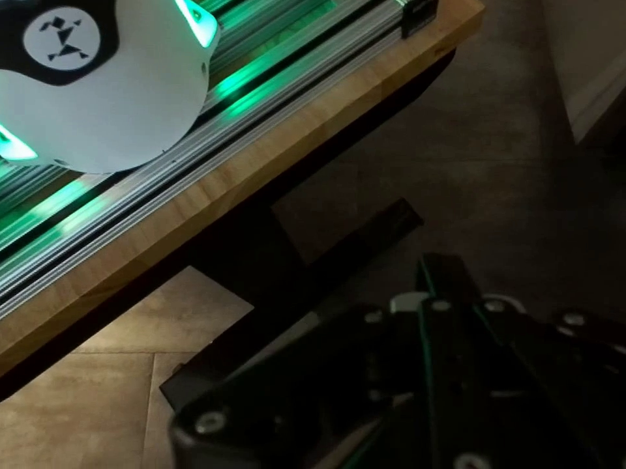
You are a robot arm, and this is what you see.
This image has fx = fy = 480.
The estimated depth of the spot at pixel (78, 56) from the camera is 27.6 cm.
The camera sees the wood-edged cart located at (211, 196) at a depth of 39.0 cm.
The range from the camera to the spot at pixel (351, 190) is 121.0 cm.
Judging by eye, the spot at pixel (532, 312) is 106.2 cm from the camera.
The spot at pixel (448, 273) appears at a camera distance of 14.9 cm.
In this photo, of the spot at pixel (246, 42) and the spot at pixel (405, 251), the more distant one is the spot at pixel (405, 251).
In this image, the depth of the spot at pixel (325, 228) is roughly 118.4 cm.
The straight-line distance between the spot at pixel (351, 190) and the spot at pixel (78, 56) is 96.1 cm.
